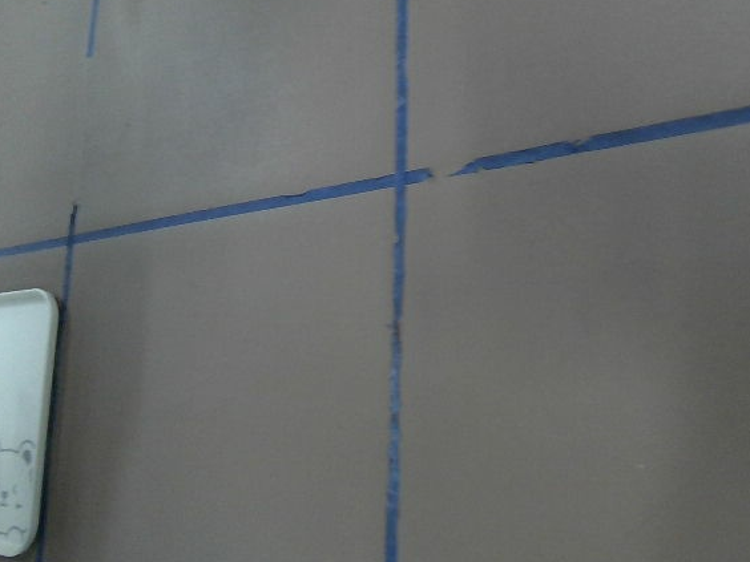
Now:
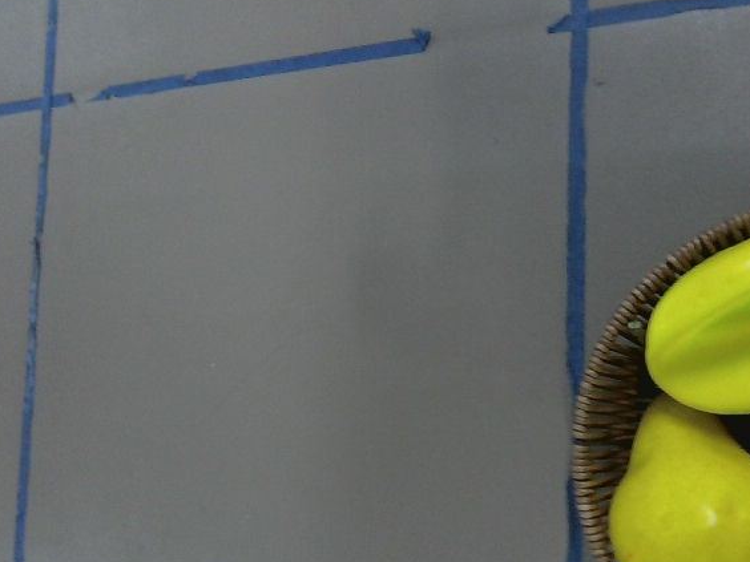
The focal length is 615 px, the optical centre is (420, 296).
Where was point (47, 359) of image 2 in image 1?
[414, 453]
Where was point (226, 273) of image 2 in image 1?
[650, 359]
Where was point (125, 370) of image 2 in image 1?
[518, 468]
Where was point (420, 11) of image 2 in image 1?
out of view
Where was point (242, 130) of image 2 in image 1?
[658, 197]
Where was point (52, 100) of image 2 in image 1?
[406, 177]
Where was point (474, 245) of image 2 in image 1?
out of view
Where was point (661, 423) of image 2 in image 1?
out of view
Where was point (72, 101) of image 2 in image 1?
[431, 177]
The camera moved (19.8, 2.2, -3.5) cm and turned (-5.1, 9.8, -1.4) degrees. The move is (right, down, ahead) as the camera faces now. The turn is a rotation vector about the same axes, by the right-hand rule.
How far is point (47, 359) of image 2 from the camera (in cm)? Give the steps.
In image 1: (414, 453)
Lens distortion: small
Without the rotation = (414, 453) rotated by (5.1, -9.8, 1.4) degrees = (305, 396)
Parallax in x = 305 − 47 = 258 px
Pixels from centre = 305 − 420 = -115 px
Depth = (focal length × move right − pixels from centre × move ahead) ÷ parallax = (615 × 19.8 − (-115) × (-3.5)) ÷ 258 = (12177 − 402.5) ÷ 258 = 11774.5 ÷ 258 = 45.6 cm
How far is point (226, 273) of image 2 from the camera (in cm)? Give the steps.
In image 1: (650, 359)
Lens distortion: small
Without the rotation = (650, 359) rotated by (5.1, -9.8, 1.4) degrees = (534, 306)
Parallax in x = 534 − 226 = 308 px
Pixels from centre = 534 − 420 = 114 px
Depth = (focal length × move right − pixels from centre × move ahead) ÷ parallax = (615 × 19.8 − 114 × (-3.5)) ÷ 308 = (12177 − (-399)) ÷ 308 = 12576 ÷ 308 = 40.8 cm
